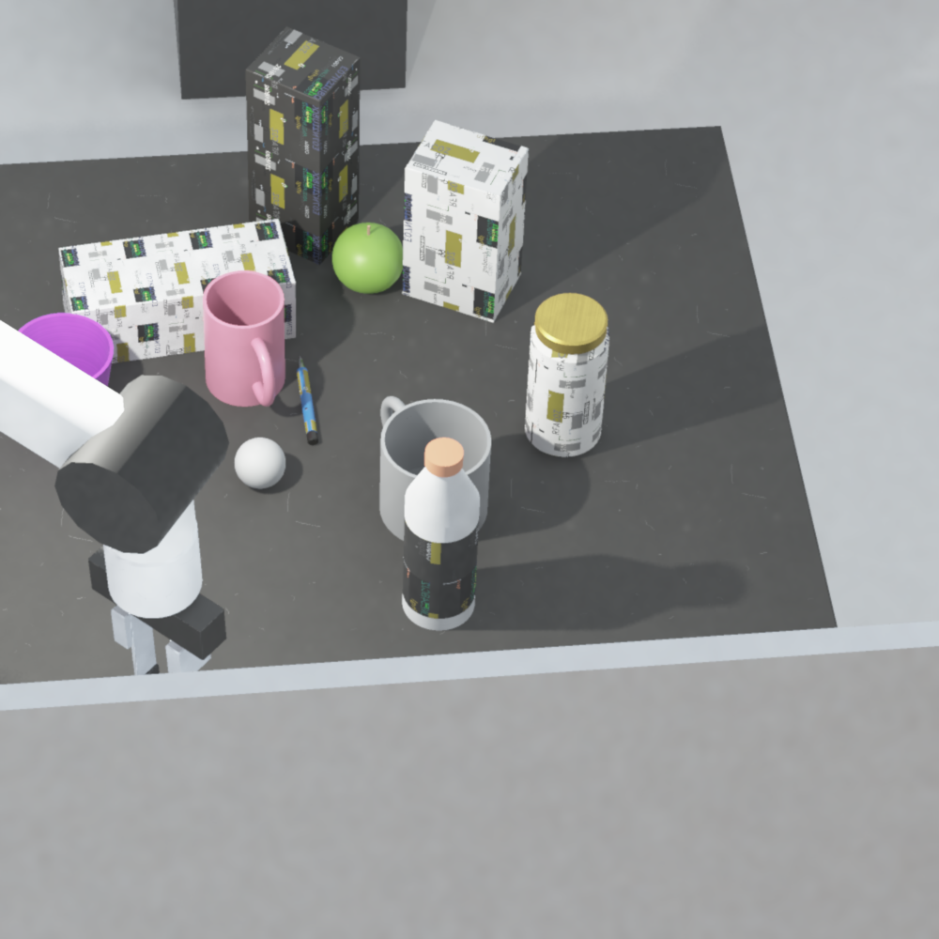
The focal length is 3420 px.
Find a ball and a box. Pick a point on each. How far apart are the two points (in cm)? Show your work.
Ball: at (259, 463), depth ≈ 284.6 cm
Box: at (304, 141), depth ≈ 295.0 cm
Offset across the image ≈ 28.0 cm
Depth offset = 295.0 − 284.6 = 10.4 cm
Distance = √(offset across the image² + depth offset²) = √(28.0² + 10.4²) = 29.9 cm
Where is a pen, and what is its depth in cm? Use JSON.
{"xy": [307, 404], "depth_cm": 293.0}
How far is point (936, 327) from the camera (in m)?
4.171
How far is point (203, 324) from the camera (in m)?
2.955
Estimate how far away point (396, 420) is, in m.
2.828
